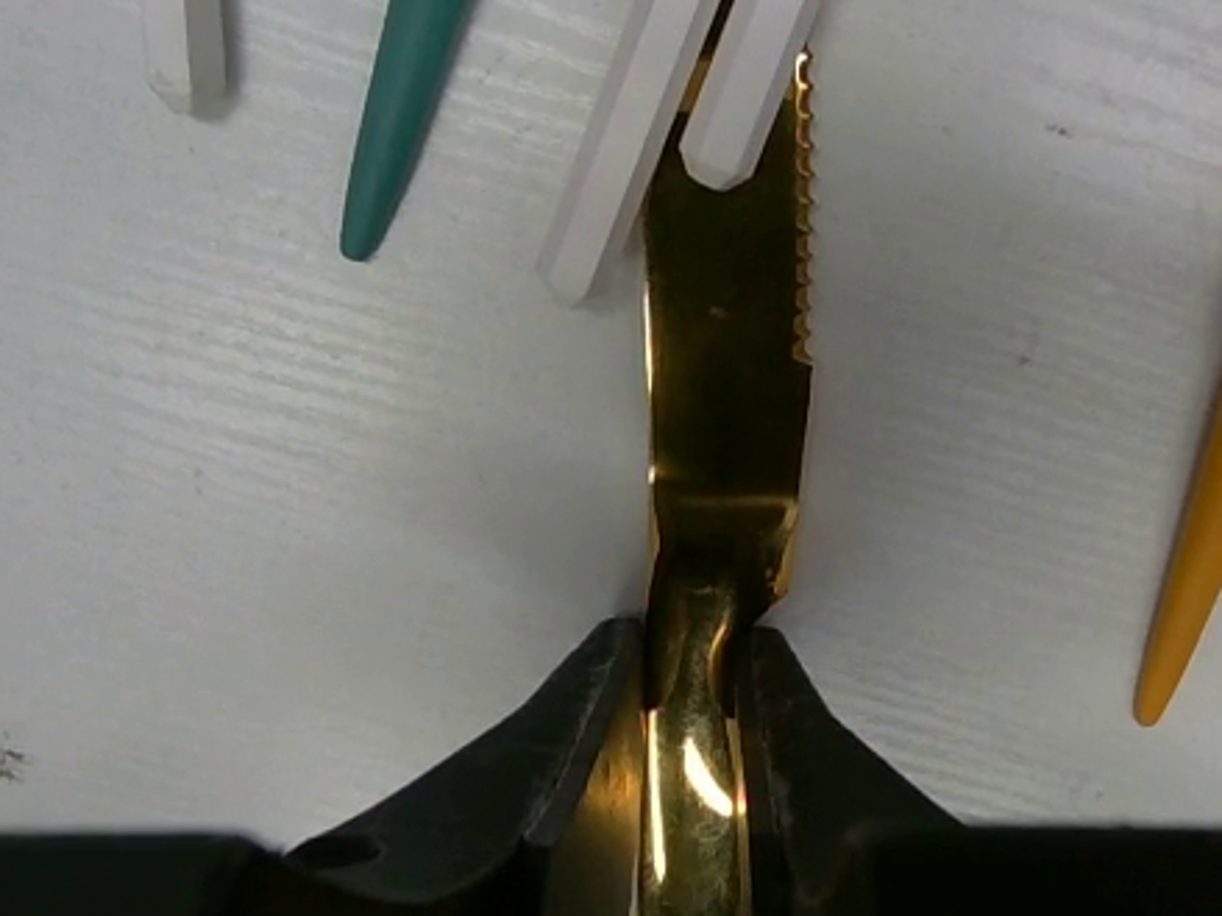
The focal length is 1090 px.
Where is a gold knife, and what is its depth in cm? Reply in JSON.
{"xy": [727, 254], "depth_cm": 12.0}
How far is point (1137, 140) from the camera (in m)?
0.118
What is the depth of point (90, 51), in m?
0.113
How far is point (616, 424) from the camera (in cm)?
13.3
